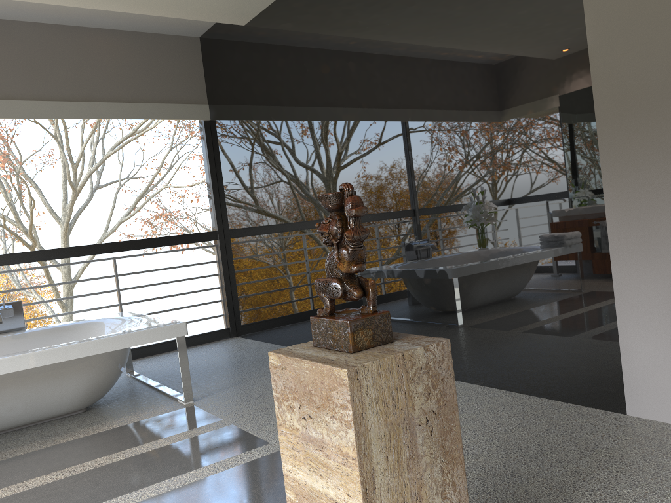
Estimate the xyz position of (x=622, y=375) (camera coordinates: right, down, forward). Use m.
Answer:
(1.26, 0.57, 2.55)

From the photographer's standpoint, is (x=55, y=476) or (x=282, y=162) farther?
(x=282, y=162)

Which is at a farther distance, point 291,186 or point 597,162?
point 291,186

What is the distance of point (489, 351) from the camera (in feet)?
10.4

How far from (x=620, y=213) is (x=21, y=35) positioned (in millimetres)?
4788

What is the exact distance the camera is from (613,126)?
8.07 feet

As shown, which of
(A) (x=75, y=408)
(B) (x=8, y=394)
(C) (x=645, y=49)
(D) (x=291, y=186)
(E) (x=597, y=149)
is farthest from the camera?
(D) (x=291, y=186)

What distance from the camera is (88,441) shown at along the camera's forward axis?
3.10m

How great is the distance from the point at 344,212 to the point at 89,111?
449 centimetres

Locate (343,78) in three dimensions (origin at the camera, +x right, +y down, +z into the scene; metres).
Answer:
(0.05, -1.14, 3.94)

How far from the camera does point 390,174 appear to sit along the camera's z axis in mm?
3651

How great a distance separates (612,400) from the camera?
2.61 m

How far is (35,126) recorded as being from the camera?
6762 millimetres

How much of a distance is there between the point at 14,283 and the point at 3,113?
14808mm

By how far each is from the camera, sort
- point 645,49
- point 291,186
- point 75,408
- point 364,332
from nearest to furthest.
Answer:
1. point 364,332
2. point 645,49
3. point 75,408
4. point 291,186

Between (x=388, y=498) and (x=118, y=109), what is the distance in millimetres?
4894

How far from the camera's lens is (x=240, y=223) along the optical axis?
547 cm

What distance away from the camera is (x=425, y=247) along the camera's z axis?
3474mm

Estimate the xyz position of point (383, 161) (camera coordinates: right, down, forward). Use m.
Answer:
(0.31, -0.54, 3.69)

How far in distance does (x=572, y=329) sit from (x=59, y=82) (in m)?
4.53

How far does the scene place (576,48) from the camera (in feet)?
8.37

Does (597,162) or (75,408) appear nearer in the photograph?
(597,162)

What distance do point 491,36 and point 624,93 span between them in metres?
0.78
